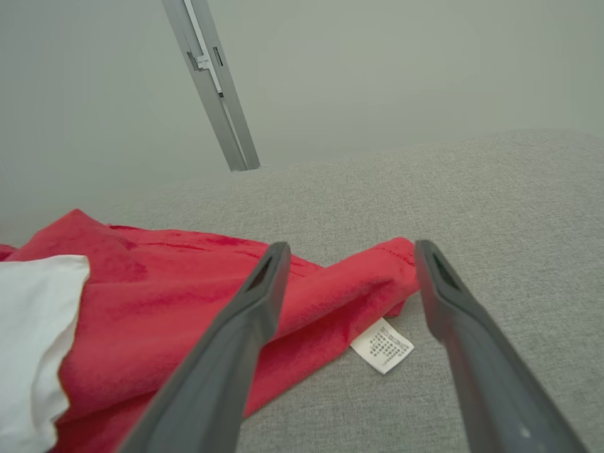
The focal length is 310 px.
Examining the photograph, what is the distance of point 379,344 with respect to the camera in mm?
176

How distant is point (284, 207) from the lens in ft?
1.048

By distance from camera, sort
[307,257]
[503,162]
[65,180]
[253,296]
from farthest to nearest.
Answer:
1. [65,180]
2. [503,162]
3. [307,257]
4. [253,296]

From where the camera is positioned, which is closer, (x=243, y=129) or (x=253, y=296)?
(x=253, y=296)

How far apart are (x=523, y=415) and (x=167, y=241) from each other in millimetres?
289

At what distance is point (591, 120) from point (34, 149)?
1.300 metres

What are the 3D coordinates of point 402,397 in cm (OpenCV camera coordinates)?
(5.1, 8.7, 15.3)

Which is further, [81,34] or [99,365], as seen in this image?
[81,34]

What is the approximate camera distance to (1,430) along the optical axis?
13.0 cm

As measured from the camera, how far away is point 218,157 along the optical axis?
75.8 cm

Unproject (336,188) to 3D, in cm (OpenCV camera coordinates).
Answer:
(3.8, -4.1, 33.3)

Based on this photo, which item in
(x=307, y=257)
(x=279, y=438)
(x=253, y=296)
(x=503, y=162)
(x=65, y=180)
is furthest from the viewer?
(x=65, y=180)

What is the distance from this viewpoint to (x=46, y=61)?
0.659m

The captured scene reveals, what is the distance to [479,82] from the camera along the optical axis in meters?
0.613

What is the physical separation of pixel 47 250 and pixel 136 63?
0.565m

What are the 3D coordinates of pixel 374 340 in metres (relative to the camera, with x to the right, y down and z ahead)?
(0.043, 0.067, 0.179)

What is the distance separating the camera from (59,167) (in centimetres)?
79.5

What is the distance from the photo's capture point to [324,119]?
0.686 m

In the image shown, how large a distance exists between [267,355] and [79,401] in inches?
3.53

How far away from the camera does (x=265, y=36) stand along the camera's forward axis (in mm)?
604

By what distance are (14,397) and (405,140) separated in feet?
2.360

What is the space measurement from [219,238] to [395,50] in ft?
1.787

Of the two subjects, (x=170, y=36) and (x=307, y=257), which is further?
(x=170, y=36)
